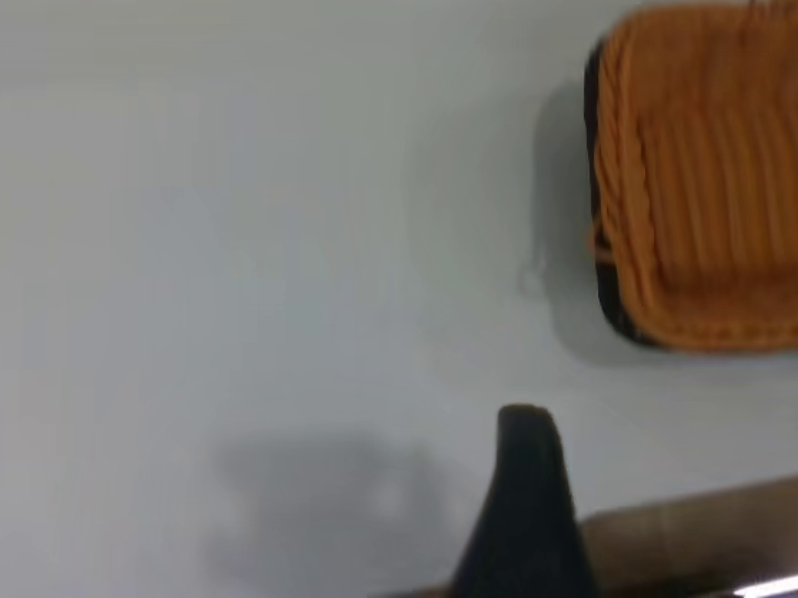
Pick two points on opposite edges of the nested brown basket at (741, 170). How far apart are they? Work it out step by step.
Physical size ~ 20.6 cm
Edges: (727, 2), (727, 351)
Size in the image = 351 - 2 = 349 px
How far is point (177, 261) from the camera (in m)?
0.591
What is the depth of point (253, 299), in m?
0.587
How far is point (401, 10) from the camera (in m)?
0.653
